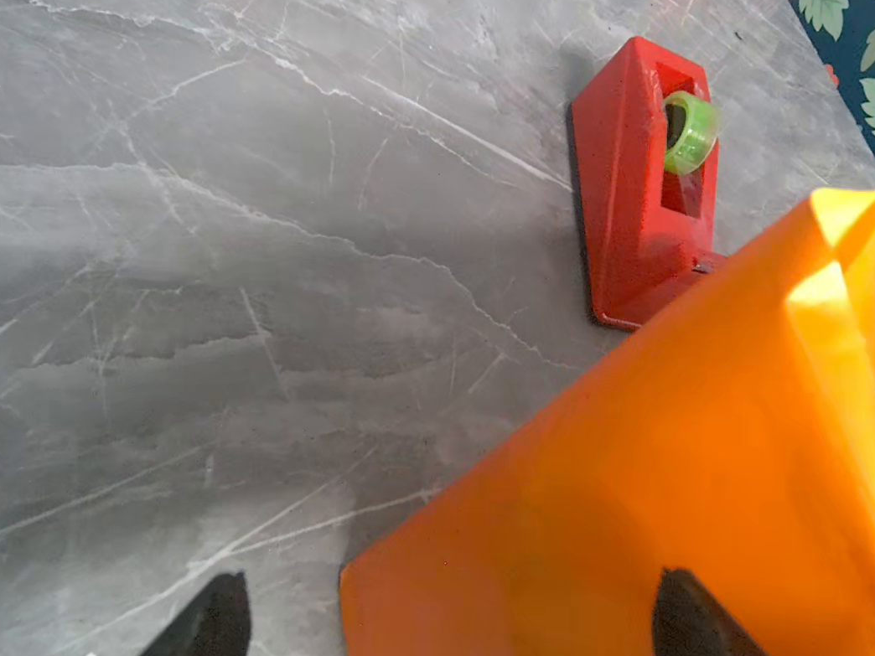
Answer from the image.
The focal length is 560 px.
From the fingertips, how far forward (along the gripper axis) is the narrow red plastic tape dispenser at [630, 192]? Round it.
about 24cm
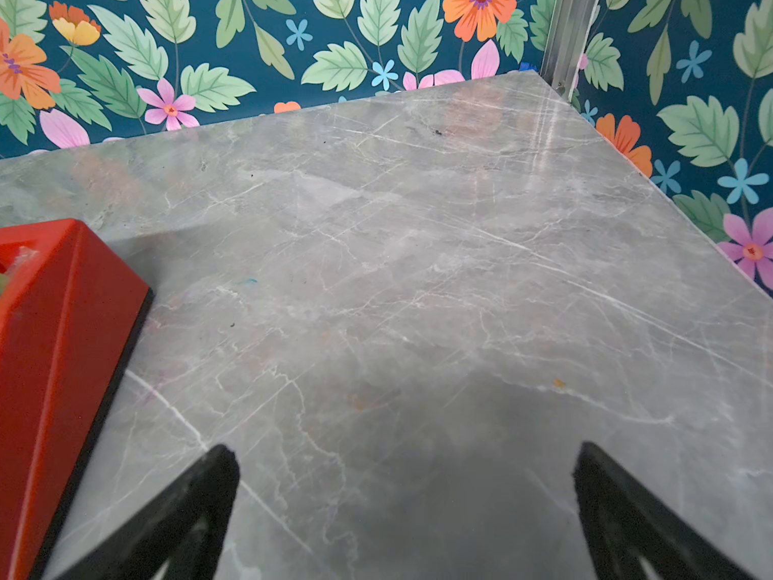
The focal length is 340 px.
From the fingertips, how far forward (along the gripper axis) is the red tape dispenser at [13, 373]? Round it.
about 4cm
